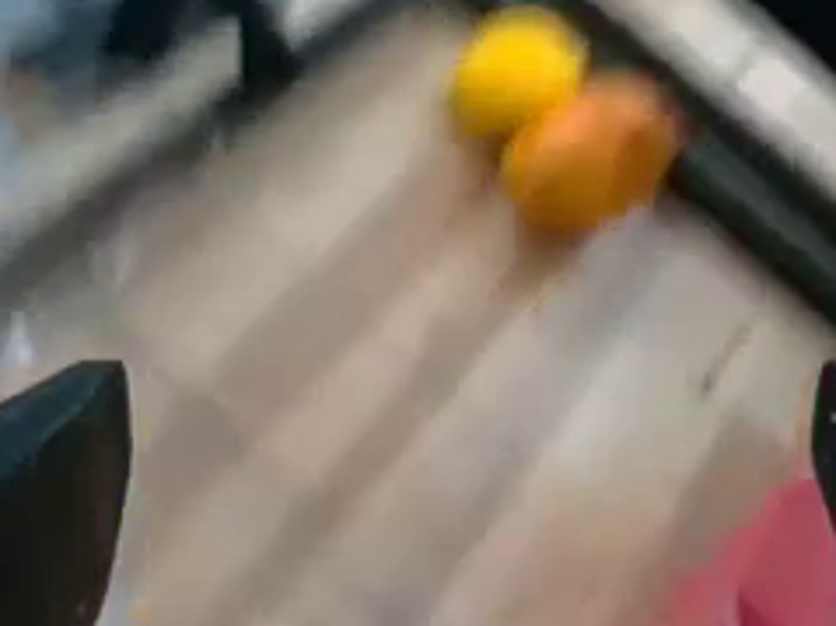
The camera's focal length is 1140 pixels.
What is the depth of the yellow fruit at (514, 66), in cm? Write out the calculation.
True size: about 6.6 cm
Endpoints: (454, 105), (569, 32)
Apparent size = sqrt((569 - 454)^2 + (105 - 32)^2) = 136 px
Distance from the camera = focal length * true size / apparent size = 1140 * 6.6 / 136 = 55.3 cm
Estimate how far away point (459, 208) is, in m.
0.522
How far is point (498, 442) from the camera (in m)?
0.457
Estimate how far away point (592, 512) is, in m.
0.454
